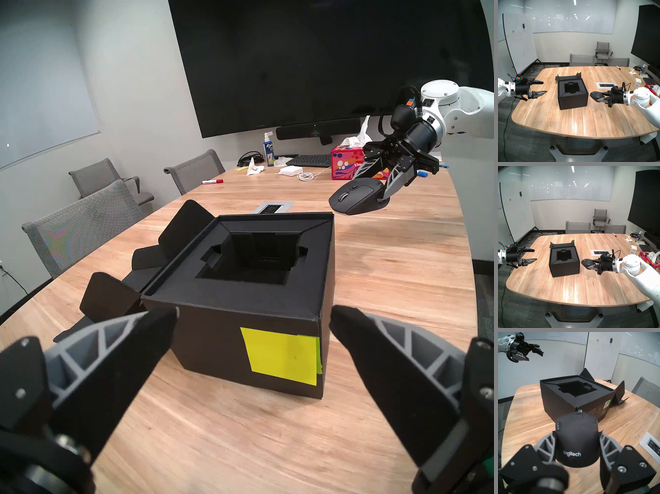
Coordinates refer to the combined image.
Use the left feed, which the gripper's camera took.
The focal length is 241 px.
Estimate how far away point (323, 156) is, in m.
1.350
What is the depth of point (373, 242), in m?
0.556
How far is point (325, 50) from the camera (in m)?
1.036
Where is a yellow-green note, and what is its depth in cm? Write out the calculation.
Position in the image: (282, 355)
Edges: (247, 352), (320, 362)
Apparent span = √((320 − 247)² + (362 − 352)²) = 74 px
True span ≈ 8.0 cm
Depth = focal length × true span / apparent span = 241 × 8.0 / 74 = 26.1 cm
